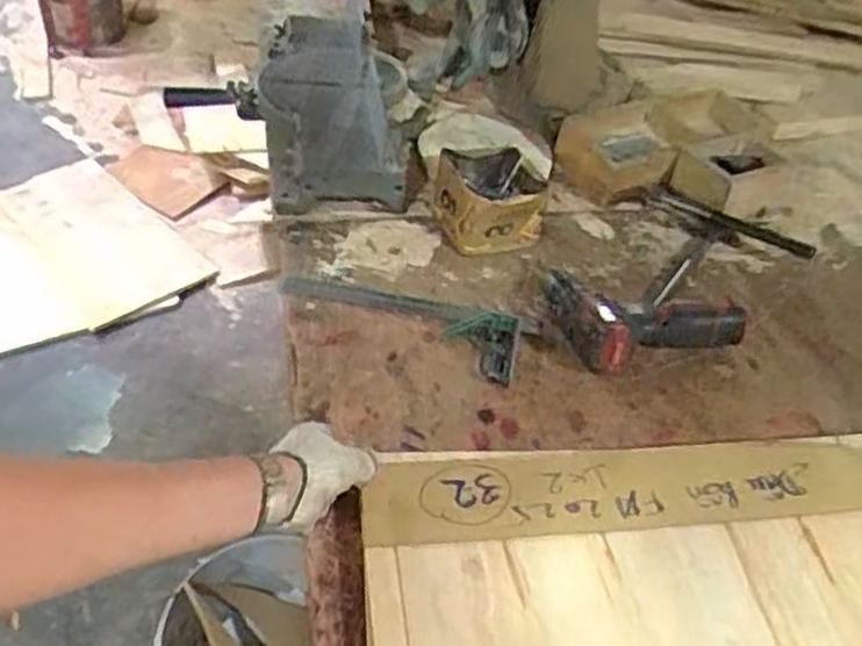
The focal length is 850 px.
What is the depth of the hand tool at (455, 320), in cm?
90.6
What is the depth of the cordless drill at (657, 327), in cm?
87.1
